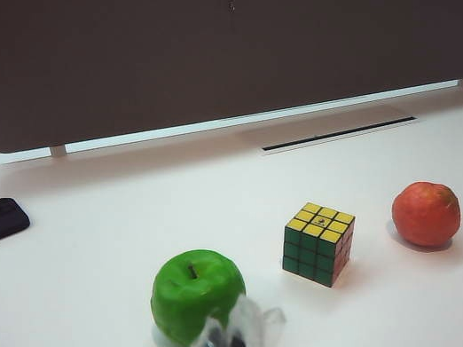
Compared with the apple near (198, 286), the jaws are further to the right in the image.
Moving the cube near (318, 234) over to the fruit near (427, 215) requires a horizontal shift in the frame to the right.
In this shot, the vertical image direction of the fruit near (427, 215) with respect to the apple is up.
